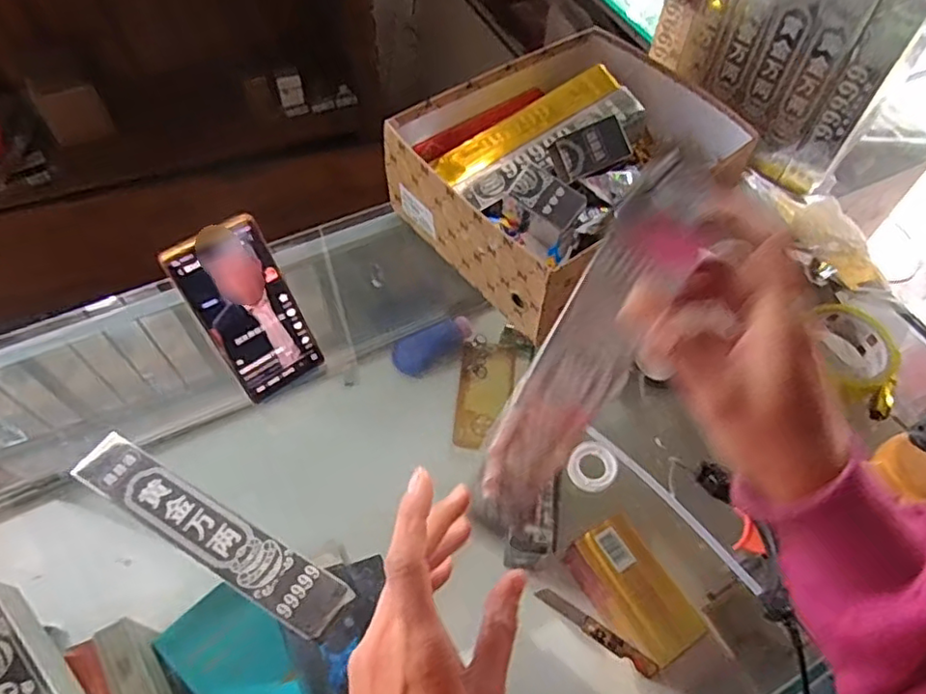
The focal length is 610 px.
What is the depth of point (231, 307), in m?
0.50
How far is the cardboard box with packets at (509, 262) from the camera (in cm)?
63.1
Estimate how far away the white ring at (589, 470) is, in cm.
52.8
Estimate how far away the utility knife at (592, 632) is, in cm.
46.3
